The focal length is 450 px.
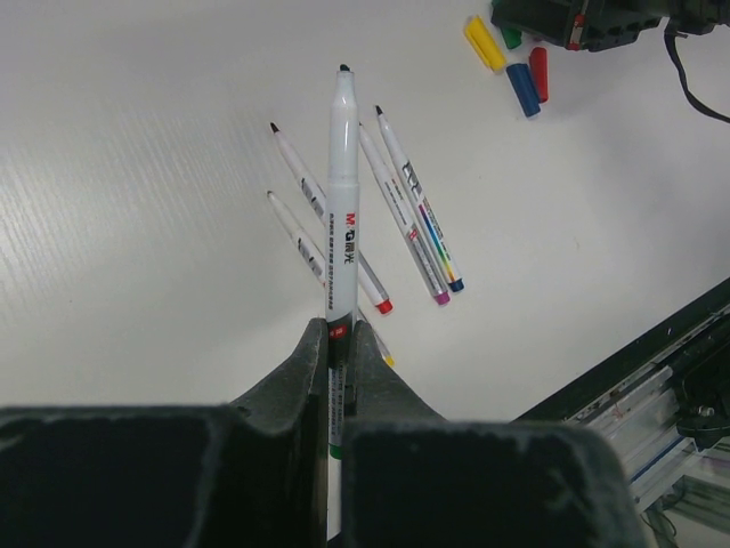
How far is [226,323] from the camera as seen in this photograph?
250mm

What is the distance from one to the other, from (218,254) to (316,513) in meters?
0.20

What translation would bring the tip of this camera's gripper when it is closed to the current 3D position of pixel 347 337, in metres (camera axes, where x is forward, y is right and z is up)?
(-0.021, -0.006, 0.002)

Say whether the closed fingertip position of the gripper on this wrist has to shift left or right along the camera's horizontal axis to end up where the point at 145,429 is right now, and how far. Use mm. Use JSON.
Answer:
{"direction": "left", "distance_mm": 18}

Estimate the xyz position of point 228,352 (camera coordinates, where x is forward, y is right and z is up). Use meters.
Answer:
(0.250, -0.076, -0.042)

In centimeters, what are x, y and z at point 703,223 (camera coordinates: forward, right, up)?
(42.5, 32.7, 5.2)

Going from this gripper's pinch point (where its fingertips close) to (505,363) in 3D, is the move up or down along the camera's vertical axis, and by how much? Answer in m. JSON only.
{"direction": "down", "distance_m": 0.044}

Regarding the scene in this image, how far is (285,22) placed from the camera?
27.8 centimetres

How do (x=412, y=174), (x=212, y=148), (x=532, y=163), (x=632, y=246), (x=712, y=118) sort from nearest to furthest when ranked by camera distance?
(x=212, y=148) → (x=412, y=174) → (x=532, y=163) → (x=632, y=246) → (x=712, y=118)

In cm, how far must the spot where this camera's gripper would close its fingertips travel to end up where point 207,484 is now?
11.4

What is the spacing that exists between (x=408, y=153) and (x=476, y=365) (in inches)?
6.09

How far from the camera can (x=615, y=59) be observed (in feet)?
1.29

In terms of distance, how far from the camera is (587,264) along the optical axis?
1.189ft

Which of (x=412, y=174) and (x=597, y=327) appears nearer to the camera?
(x=412, y=174)

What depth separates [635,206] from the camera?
39.0cm

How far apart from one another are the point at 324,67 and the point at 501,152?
0.14 metres

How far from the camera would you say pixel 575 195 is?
0.36m

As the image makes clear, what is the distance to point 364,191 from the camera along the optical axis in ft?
0.95

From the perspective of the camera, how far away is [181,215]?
0.25 metres

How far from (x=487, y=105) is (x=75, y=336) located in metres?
0.31

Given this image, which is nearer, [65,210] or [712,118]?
[65,210]

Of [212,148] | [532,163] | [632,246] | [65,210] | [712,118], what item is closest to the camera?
[65,210]

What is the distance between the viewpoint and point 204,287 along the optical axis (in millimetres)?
248

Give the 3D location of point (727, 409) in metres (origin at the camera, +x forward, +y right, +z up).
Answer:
(0.392, 0.322, -0.117)

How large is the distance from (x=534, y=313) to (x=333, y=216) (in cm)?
25.6

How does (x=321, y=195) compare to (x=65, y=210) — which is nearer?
(x=65, y=210)

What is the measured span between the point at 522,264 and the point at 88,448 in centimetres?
33.5
